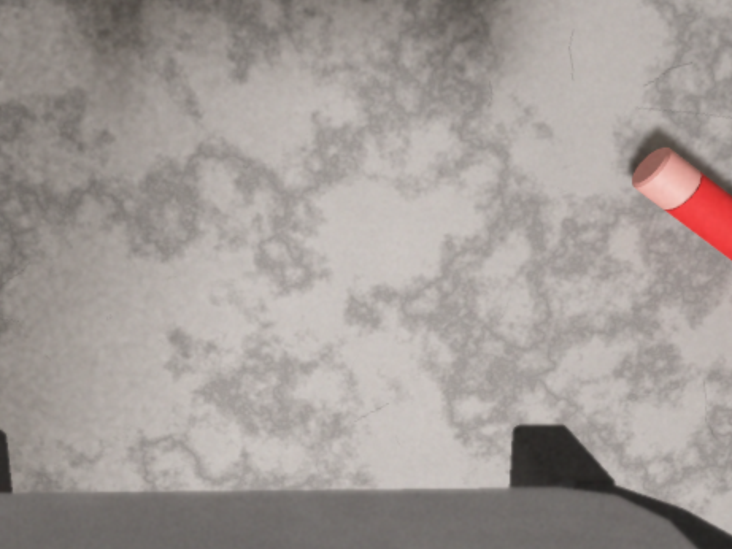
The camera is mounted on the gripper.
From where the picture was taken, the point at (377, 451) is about 10.0 inches away.
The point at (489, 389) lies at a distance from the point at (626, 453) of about 2.3 inches.
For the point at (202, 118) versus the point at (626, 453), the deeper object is the point at (626, 453).
